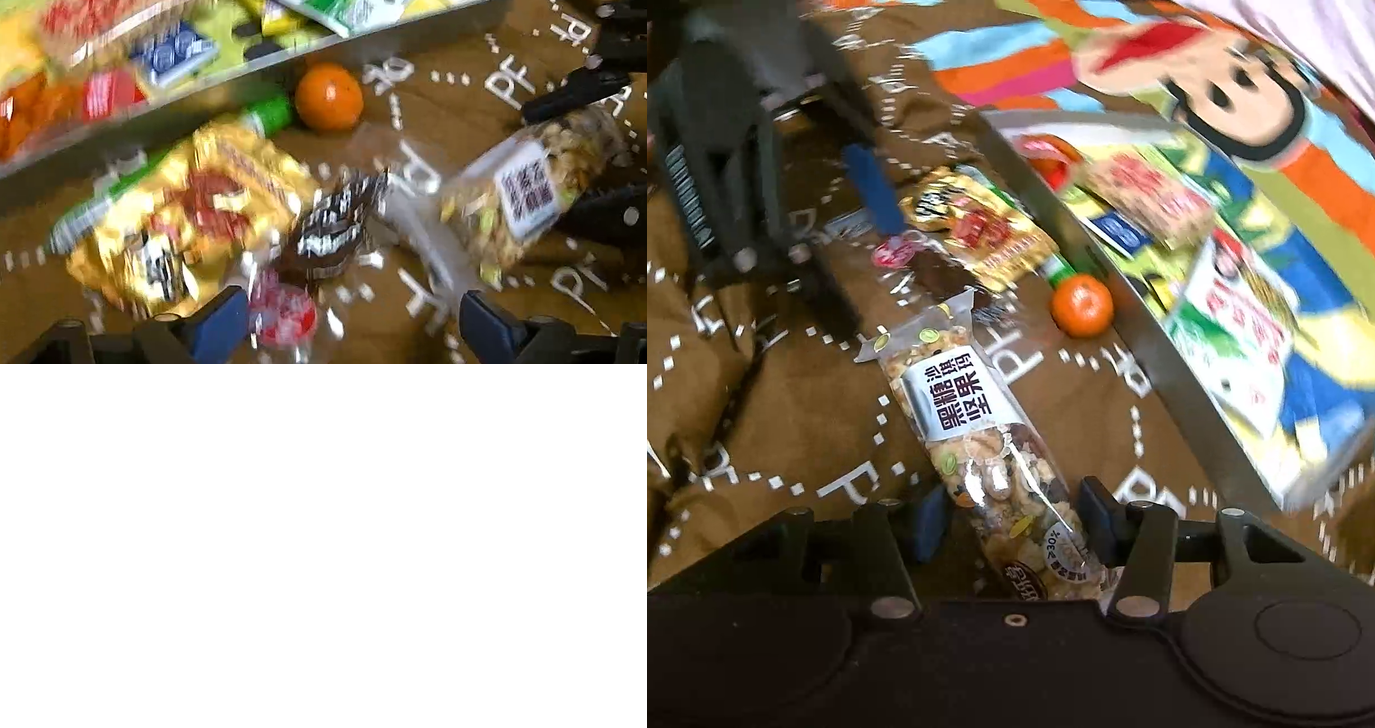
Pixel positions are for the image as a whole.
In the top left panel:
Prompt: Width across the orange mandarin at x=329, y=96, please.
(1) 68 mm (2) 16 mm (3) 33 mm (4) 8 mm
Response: (3) 33 mm

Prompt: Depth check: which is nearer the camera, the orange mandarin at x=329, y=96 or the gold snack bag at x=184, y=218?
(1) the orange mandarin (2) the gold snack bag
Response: (2) the gold snack bag

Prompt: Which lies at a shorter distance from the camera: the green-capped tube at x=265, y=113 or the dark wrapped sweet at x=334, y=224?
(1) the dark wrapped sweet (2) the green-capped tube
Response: (1) the dark wrapped sweet

